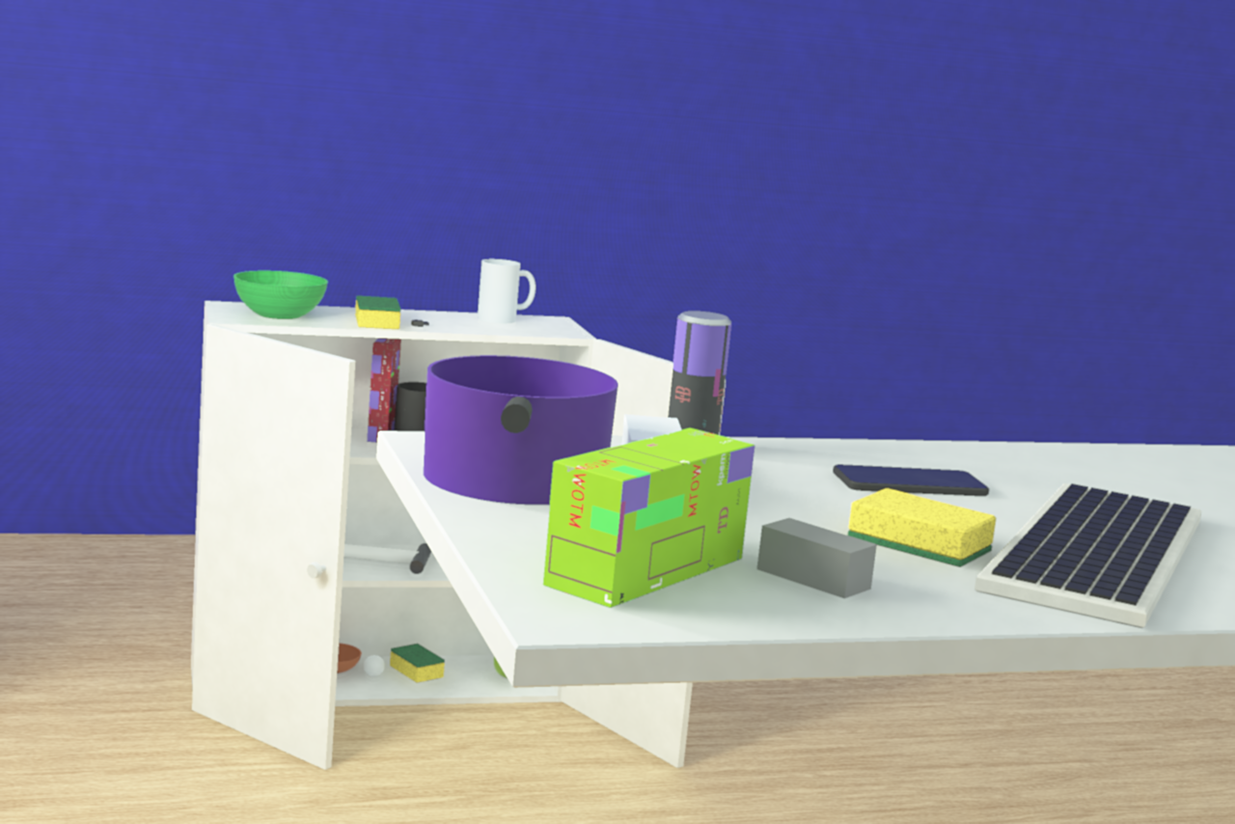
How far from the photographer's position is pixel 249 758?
9.460 feet

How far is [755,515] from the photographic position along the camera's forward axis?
147.8cm

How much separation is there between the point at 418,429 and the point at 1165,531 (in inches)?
73.37

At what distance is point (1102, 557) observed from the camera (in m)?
1.392

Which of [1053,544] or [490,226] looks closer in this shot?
[1053,544]

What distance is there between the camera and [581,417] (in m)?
1.444

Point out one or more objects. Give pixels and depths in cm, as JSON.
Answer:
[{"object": "block", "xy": [816, 557], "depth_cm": 129.1}, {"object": "sponge", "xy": [922, 527], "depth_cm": 139.7}]

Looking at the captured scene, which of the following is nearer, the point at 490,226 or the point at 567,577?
the point at 567,577

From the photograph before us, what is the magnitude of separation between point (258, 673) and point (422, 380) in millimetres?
650

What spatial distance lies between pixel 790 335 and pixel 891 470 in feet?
8.764

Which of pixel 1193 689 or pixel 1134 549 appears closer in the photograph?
pixel 1134 549

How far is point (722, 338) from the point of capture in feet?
5.431

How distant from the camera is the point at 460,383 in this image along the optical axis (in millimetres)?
1560

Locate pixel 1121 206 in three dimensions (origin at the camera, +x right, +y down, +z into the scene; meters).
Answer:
(1.329, -0.543, 4.461)

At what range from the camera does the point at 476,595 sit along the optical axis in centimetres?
123.3

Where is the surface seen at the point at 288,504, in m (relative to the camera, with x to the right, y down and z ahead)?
(-0.551, 0.154, 2.831)

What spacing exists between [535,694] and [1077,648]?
2.082 m

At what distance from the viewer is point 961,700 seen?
344.5 centimetres
